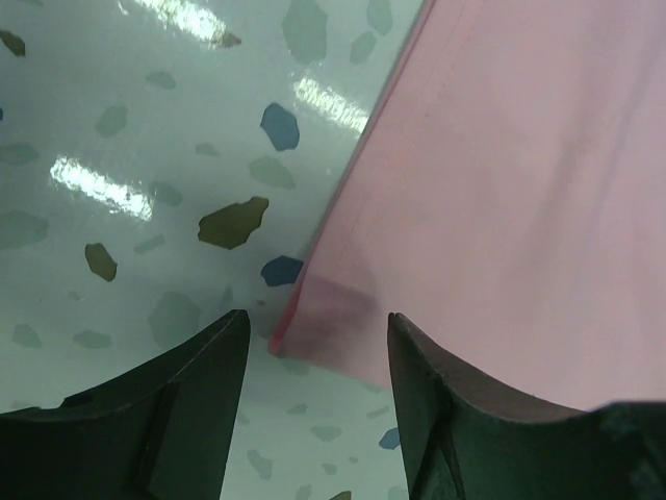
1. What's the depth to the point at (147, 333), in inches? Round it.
6in
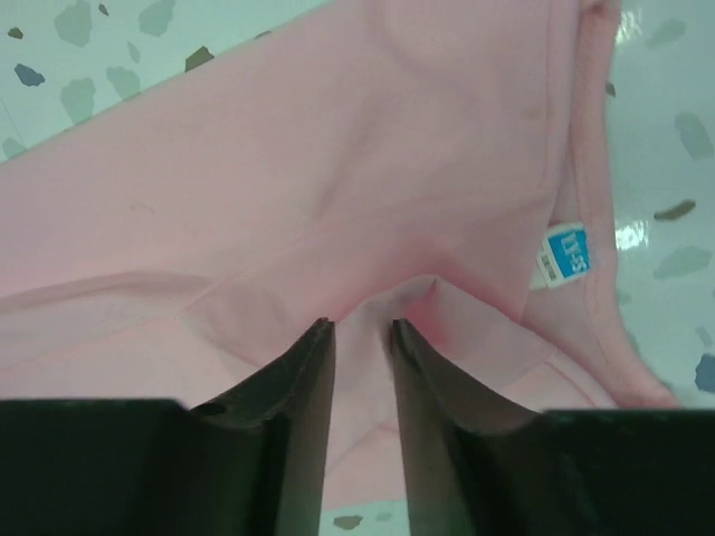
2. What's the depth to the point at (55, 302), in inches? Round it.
10in
